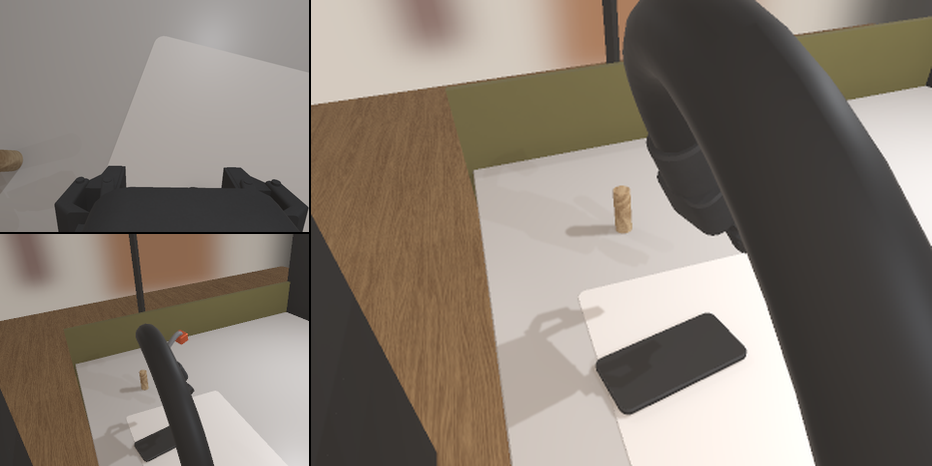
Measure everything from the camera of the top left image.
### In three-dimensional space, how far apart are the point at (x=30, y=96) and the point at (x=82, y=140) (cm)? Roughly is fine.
about 10 centimeters

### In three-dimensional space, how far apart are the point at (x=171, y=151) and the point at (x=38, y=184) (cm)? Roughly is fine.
about 17 centimeters

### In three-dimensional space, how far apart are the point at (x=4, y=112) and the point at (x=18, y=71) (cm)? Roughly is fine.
about 6 centimeters

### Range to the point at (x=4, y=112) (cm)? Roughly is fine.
about 30 centimeters

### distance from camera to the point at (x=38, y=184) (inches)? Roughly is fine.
about 11 inches

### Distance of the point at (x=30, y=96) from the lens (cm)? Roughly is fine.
about 30 centimeters

